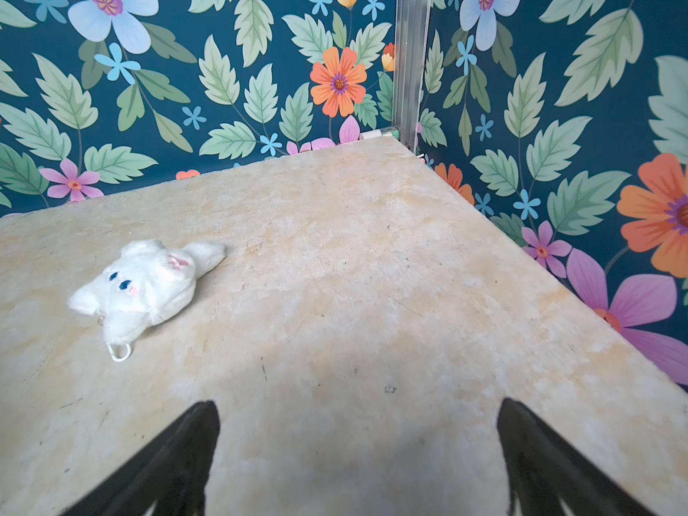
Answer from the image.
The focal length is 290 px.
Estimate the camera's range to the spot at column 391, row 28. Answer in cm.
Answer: 40.3 cm from the camera.
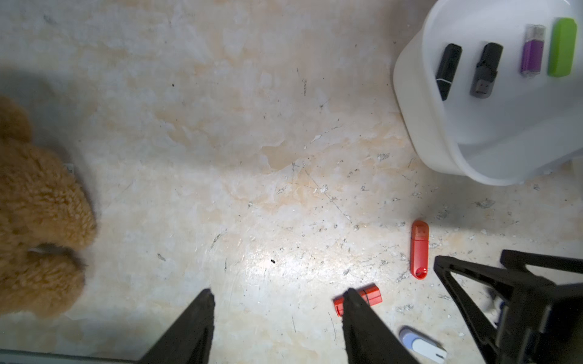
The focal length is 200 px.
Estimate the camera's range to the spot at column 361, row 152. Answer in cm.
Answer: 23.6 cm from the camera.
